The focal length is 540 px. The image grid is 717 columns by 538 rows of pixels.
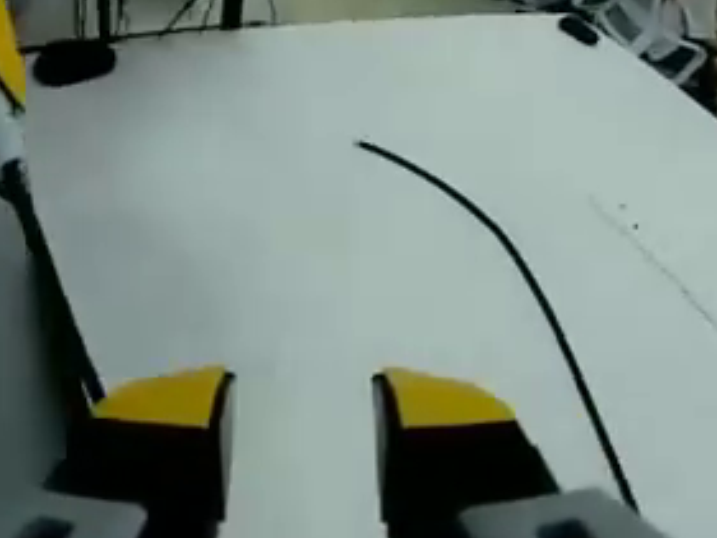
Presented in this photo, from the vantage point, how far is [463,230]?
1.706 feet

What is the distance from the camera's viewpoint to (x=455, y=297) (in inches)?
18.22

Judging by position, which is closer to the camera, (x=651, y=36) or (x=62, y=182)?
(x=62, y=182)

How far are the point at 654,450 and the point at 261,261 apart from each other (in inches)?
14.76

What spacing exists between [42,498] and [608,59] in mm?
1158

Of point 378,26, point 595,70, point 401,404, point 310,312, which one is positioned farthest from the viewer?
point 595,70

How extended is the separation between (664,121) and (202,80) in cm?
78.4

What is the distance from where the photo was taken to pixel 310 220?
0.479 metres

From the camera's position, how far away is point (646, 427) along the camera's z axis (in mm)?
411

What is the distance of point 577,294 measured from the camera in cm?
49.9

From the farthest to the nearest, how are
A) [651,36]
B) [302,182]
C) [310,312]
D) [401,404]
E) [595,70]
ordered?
[651,36] → [595,70] → [302,182] → [310,312] → [401,404]

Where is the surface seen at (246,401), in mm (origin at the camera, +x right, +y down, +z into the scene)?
(-73, 93, 355)

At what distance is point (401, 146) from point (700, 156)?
578mm

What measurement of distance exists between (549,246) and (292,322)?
285mm

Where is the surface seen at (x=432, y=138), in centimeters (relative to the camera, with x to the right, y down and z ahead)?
(8.8, -15.0, 61.2)

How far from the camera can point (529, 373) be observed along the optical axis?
1.396 feet

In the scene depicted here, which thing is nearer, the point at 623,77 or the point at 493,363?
the point at 493,363

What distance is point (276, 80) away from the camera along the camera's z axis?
613 mm

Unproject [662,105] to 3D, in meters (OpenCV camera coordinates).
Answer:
(0.591, -0.276, 0.884)

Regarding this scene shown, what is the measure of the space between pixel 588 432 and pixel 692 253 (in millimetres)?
332

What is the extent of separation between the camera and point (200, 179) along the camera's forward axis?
47.7 centimetres

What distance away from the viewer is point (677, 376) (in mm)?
455

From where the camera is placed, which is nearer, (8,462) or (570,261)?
(8,462)
